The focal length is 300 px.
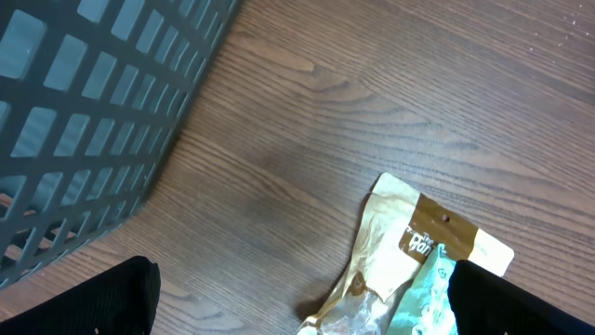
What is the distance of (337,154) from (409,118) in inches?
3.22

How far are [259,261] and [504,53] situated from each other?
0.33 m

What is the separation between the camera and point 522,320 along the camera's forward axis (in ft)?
0.21

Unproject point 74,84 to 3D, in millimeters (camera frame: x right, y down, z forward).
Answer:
(-114, -43, 152)

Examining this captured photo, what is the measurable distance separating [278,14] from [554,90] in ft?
0.95

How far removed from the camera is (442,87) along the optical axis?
0.31 m

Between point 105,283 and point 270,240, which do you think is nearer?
point 105,283

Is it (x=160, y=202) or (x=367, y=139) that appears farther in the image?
(x=160, y=202)

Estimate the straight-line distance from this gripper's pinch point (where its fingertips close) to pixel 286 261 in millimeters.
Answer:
240

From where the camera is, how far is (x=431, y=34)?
12.09 inches

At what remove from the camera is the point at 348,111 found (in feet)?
1.03

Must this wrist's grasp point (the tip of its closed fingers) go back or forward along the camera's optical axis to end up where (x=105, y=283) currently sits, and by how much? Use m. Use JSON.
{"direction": "back", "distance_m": 0.021}

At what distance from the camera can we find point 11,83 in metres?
0.12

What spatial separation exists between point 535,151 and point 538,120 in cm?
3.1

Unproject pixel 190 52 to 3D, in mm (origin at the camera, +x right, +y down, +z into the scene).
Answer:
(-94, -100, 260)

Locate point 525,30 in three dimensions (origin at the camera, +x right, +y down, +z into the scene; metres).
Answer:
(0.227, -0.139, 0.300)

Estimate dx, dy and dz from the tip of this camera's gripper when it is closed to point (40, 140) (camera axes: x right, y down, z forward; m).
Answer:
(-0.130, -0.048, 0.056)

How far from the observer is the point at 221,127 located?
32.7 cm

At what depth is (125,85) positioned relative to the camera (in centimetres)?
19.3

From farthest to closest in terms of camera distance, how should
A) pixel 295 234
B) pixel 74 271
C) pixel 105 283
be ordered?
pixel 74 271 → pixel 295 234 → pixel 105 283

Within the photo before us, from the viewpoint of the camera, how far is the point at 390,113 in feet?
1.02

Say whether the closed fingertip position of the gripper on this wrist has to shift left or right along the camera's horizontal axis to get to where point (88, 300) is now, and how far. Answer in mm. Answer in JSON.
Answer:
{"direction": "left", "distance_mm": 47}

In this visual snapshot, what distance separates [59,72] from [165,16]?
8.1 centimetres

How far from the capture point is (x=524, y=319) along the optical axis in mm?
65

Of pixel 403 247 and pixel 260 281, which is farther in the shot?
pixel 260 281

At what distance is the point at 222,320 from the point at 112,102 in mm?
258

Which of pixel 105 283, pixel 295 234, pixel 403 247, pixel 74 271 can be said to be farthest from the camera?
pixel 74 271
